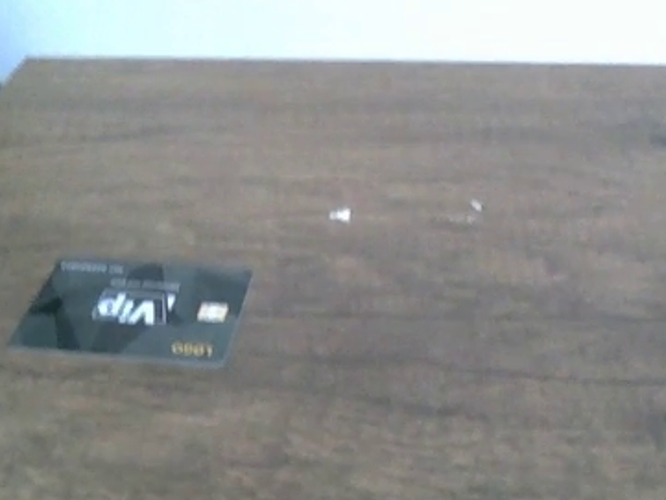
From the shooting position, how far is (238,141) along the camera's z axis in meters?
0.390

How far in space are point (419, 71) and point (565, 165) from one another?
12.4cm

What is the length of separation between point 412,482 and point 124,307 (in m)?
0.138

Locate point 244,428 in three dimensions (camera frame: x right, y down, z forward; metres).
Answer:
(-0.030, 0.061, 0.244)

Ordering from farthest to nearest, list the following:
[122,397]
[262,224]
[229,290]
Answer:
[262,224]
[229,290]
[122,397]

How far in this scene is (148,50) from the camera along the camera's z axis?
0.471 metres

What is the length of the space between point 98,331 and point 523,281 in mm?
171

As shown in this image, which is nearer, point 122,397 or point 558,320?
point 122,397

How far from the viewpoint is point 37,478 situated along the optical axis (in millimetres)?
232

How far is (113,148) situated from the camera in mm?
389

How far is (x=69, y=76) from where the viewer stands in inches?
17.89

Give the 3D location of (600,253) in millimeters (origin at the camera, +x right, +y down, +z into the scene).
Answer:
(116, 2, 308)

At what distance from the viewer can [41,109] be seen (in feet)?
1.390

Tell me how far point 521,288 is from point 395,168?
0.102m

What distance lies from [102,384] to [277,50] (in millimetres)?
268

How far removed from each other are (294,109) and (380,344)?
0.608 feet

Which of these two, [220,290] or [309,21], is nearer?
[220,290]

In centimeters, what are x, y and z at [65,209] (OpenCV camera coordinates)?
(-12.5, -1.8, 34.7)

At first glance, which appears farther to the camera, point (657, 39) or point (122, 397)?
point (657, 39)

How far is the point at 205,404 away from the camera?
252 mm

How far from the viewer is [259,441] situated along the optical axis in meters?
0.239

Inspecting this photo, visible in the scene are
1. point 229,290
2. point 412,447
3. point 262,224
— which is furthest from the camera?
point 262,224

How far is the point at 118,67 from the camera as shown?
46.4 centimetres
